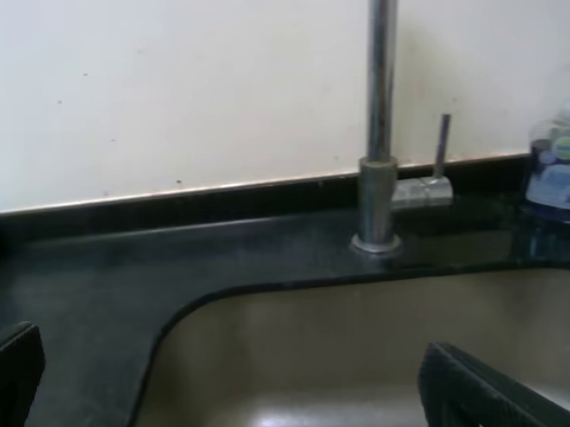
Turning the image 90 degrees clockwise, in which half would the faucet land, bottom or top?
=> Bottom.
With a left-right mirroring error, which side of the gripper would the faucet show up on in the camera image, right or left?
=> Left.
